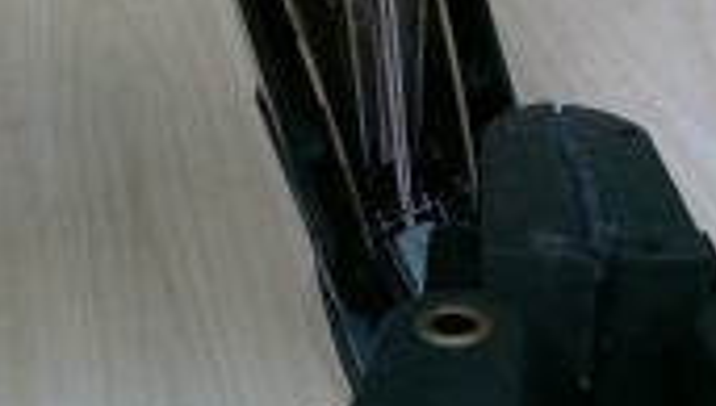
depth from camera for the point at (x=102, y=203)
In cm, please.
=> 28.0 cm
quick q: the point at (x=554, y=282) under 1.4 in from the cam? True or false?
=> false
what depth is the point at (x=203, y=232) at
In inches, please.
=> 10.6 in
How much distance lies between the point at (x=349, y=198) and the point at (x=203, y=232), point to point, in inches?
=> 3.5 in
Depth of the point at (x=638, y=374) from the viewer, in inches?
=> 3.1 in
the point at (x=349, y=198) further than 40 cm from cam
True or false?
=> false
